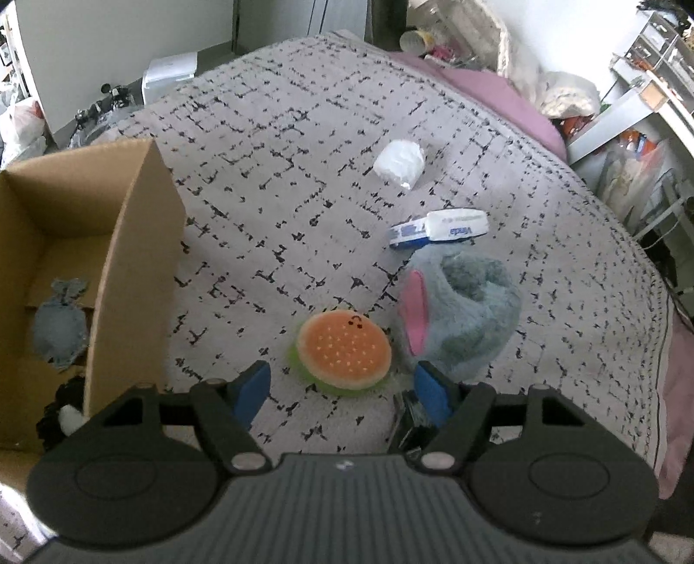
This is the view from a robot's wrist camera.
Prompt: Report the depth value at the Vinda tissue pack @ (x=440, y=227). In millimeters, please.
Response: About 197 mm

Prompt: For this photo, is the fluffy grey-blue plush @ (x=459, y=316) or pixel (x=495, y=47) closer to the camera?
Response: The fluffy grey-blue plush @ (x=459, y=316)

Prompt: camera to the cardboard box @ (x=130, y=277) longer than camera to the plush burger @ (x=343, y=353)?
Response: No

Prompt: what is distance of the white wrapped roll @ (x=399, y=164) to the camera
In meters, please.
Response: About 0.270 m

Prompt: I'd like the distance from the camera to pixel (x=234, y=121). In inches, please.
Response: About 11.4 in

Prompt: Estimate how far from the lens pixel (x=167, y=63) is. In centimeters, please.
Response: About 83.6 cm

